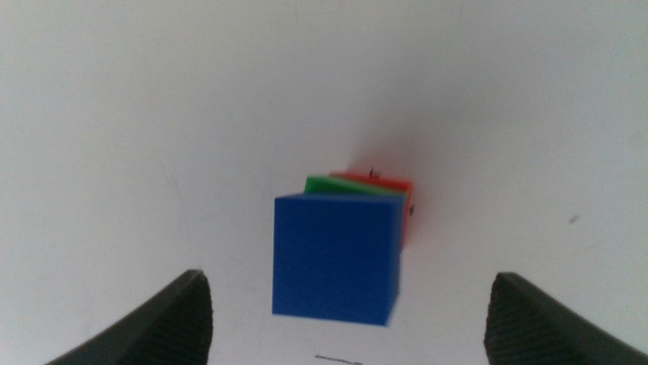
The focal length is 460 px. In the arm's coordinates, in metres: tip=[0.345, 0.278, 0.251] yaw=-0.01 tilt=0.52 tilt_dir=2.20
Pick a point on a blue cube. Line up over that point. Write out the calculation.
Blue cube: pixel (336, 273)
Going straight down, the gripper lands at: (403, 264)
Gap right in the picture ~ -0.027 m
Gap up in the picture ~ -0.003 m
Picture right, in the arm's axes = (cos(yaw), sin(yaw)) = (cos(-0.01), sin(-0.01)) = (1.000, -0.010)
Picture up, in the arm's axes = (-sin(yaw), cos(yaw)) = (0.010, 1.000)
Move = gap right * picture right + gap up * picture up = -0.027 * (1.000, -0.010) + (-0.003) * (0.010, 1.000) = (-0.027, -0.003) m
Goal = tip + move = (0.345, 0.278) + (-0.027, -0.003) = (0.318, 0.275) m
Distance to move = sqrt((-0.027)**2 + (-0.003)**2) = 0.027 m
Already lined up (within 0.02 m)? 0.027 >= 0.02, so no
